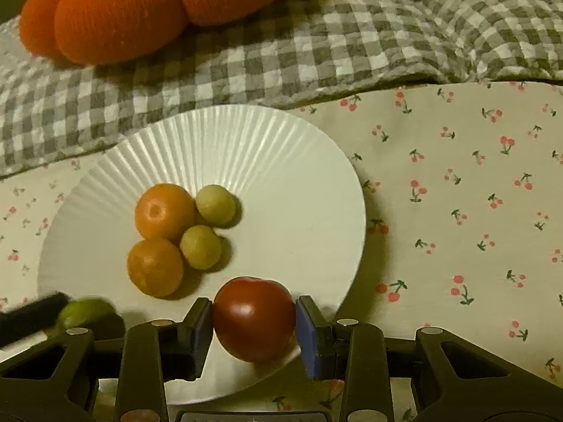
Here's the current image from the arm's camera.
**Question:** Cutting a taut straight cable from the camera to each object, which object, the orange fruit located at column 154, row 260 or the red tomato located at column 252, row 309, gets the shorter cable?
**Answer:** the red tomato

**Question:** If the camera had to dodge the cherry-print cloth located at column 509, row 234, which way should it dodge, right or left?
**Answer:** left

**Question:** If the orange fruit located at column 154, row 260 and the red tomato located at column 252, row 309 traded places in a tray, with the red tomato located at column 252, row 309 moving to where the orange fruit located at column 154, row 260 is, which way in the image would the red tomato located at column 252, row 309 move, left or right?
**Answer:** left

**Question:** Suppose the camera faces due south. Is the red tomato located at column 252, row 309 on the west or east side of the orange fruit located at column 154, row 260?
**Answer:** west

